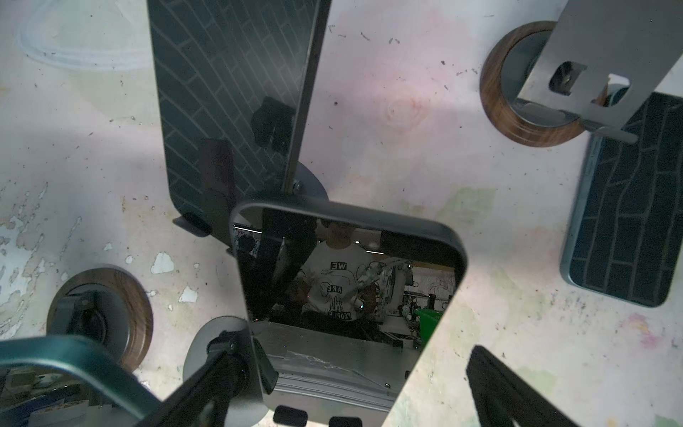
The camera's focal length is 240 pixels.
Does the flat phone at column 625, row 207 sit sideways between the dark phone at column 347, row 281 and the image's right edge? yes
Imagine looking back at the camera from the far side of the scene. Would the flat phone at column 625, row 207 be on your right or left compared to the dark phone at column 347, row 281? left
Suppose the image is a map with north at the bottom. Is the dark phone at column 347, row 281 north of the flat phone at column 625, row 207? yes
